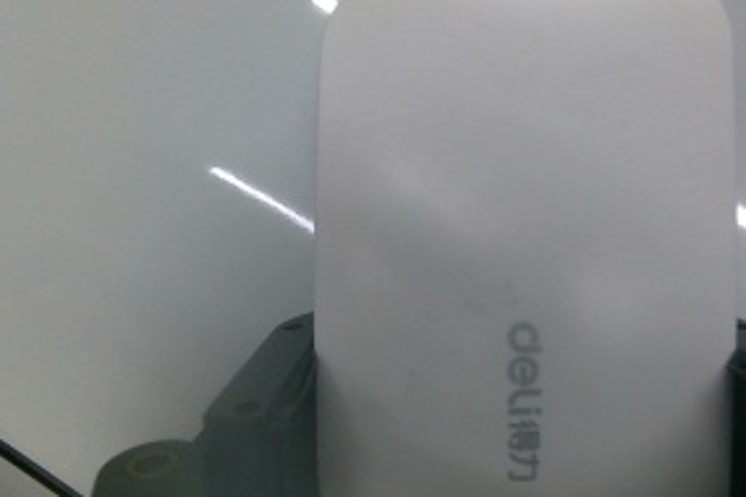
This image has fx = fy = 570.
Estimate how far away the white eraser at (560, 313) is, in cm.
8.4
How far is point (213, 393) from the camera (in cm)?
11.4
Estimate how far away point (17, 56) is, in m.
0.114
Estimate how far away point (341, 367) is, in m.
0.084
